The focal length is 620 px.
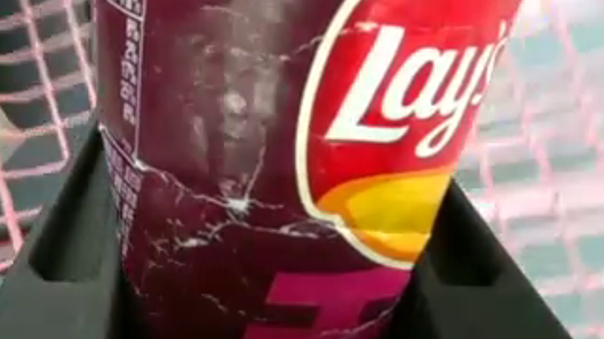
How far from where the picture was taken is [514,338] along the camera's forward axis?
0.083 metres

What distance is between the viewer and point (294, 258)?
7.2cm

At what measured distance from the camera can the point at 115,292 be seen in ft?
0.260

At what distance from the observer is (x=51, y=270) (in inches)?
3.28

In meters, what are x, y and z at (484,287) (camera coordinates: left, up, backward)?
(-0.024, -0.016, -0.093)

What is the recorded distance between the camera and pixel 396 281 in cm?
8.2

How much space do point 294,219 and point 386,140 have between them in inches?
0.51

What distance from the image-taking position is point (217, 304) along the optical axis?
76 mm

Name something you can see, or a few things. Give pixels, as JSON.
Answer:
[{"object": "maroon chip can", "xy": [326, 63]}]

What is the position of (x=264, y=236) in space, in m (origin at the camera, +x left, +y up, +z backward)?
(0.005, -0.007, -0.070)

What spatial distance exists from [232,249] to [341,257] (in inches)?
0.49

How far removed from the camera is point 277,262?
0.236 feet

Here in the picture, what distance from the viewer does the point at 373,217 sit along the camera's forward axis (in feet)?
0.234
